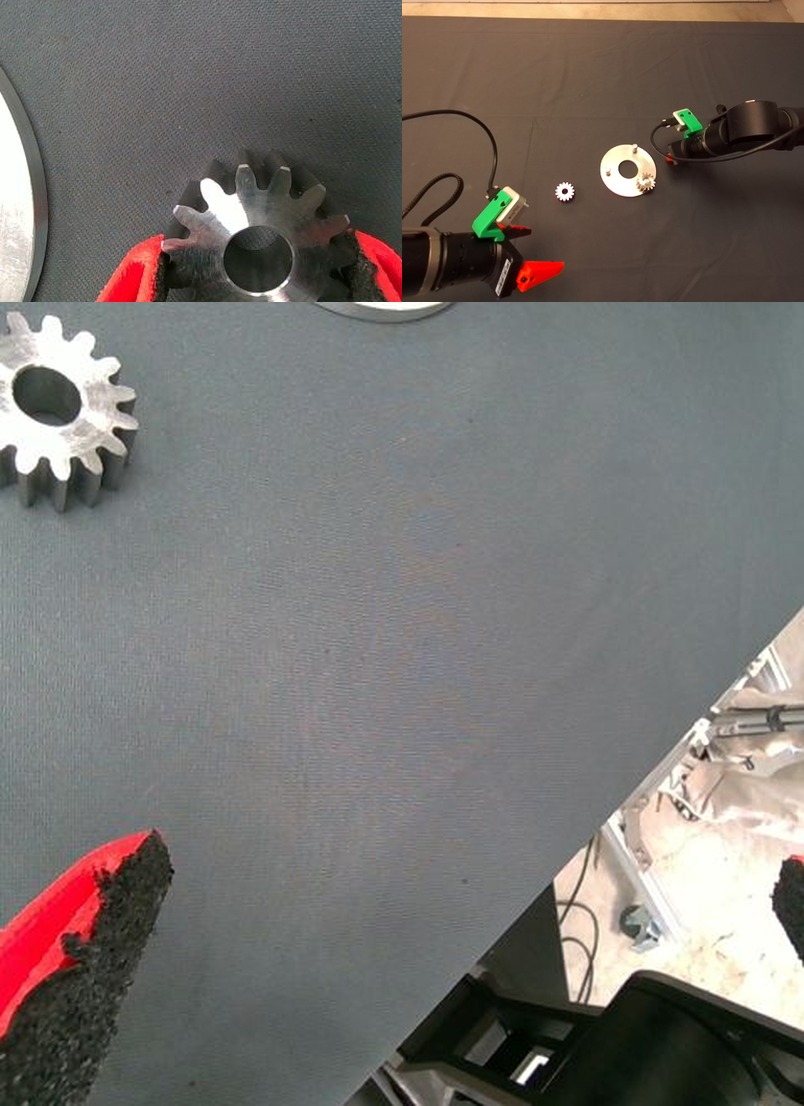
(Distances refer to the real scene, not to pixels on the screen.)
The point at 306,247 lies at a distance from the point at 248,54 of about 0.051 m.
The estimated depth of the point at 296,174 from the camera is 0.101 m.
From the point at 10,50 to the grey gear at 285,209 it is 0.082 m.
